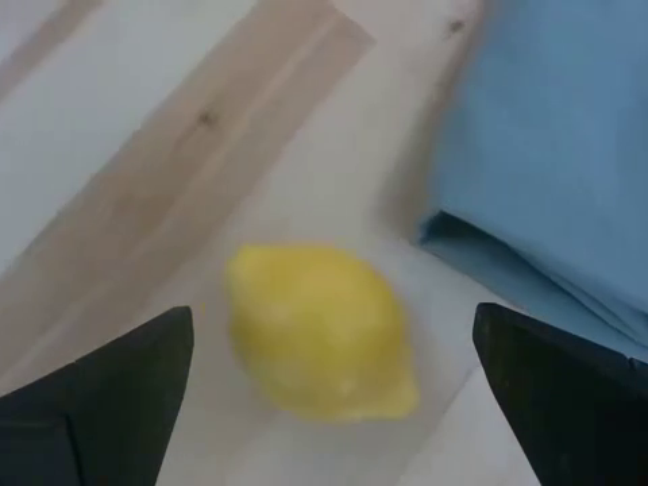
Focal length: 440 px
> what is distance of the yellow lemon at [323, 331] to the camera
Measure in mm.
120
> What is the true 3D distance from the surface at [11, 286] to the yellow lemon at [323, 331] (mm)?
93
> What's the camera depth reading for the surface at [188, 37] (mm)?
139
> When you look at this photo, can you tell me which of the two, the surface at [361, 120] or the surface at [15, 281], is positioned farther away from the camera that took it?
surface at [361, 120]
> i need the depth for the surface at [11, 286]
Measure in mm.
122
> is the surface at [359, 180] further away than 92 mm from cam
yes
> So how far away from us is the surface at [305, 142] in this picture (mm)?
144
